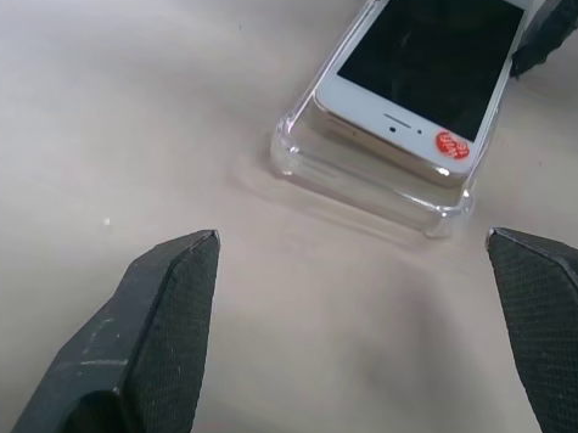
* **the surface at (430, 198) distance from viewpoint:** 14.3 centimeters.
* **spatial distance the surface at (338, 404) to the surface at (203, 69):** 11.6 centimeters.
* **depth at the surface at (554, 370):** 7.1 centimeters.
